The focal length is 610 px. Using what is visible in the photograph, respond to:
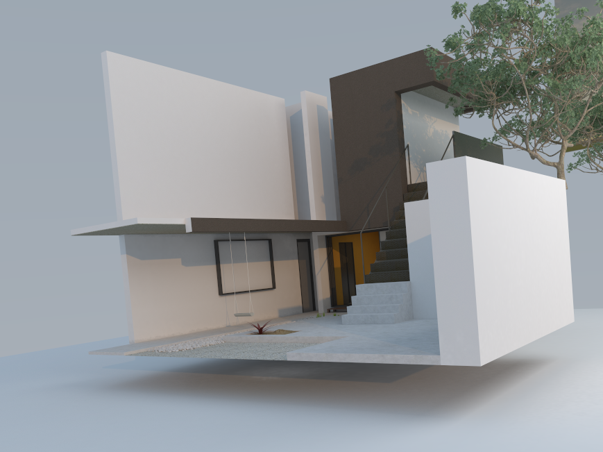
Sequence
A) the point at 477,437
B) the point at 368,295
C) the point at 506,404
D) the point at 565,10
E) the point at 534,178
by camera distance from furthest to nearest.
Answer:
the point at 565,10 > the point at 368,295 > the point at 534,178 > the point at 506,404 > the point at 477,437

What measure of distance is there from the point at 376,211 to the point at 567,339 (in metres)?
5.13

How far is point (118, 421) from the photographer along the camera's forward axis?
8.31m

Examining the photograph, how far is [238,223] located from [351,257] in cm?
594

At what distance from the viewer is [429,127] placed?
622 inches

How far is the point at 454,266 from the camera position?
697 cm

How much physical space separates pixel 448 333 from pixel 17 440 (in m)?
5.64

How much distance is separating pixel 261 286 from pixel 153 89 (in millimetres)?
5247

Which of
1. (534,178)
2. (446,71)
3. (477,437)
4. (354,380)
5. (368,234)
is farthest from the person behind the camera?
(368,234)

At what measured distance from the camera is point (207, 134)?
1451 centimetres

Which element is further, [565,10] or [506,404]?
[565,10]

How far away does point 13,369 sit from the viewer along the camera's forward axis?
15.1m

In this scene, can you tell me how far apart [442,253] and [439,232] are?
250 mm

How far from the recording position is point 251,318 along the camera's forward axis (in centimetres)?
1497

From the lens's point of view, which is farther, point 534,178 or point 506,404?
point 534,178

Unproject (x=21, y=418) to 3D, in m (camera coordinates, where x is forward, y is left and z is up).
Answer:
(9.10, 4.26, -2.91)

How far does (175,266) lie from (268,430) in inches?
264

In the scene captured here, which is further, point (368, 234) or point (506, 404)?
point (368, 234)

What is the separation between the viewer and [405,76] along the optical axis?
14275mm

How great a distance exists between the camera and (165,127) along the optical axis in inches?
533

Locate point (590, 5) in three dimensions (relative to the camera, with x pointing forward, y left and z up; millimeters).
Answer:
(23318, -10589, 7991)

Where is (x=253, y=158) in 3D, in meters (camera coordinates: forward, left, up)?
(15.72, 1.20, 1.67)

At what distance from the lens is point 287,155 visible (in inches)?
663
